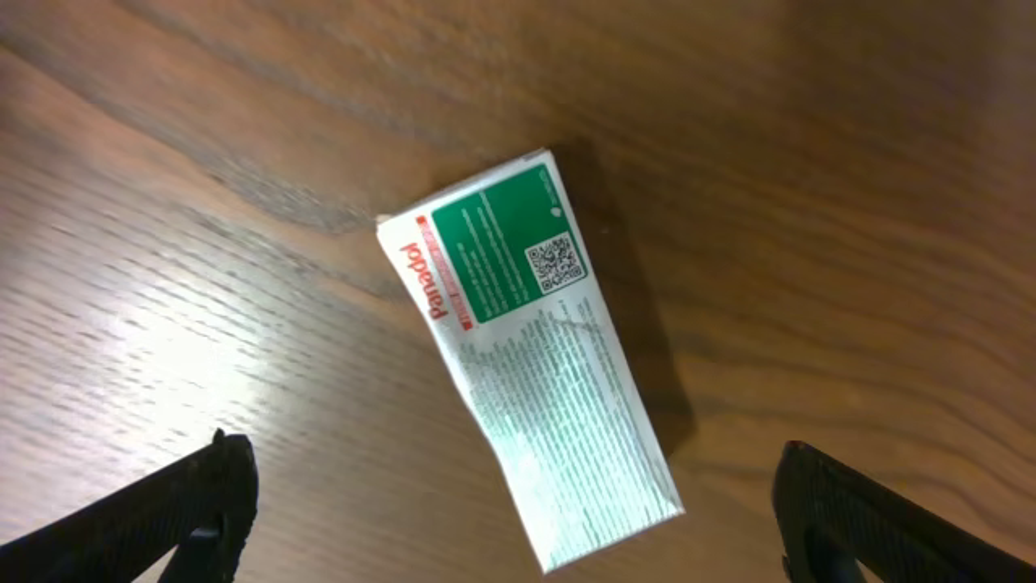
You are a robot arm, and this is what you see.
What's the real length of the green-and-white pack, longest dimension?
approx. 118 millimeters
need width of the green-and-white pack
approx. 47 millimeters
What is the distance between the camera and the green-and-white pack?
approx. 143 millimeters
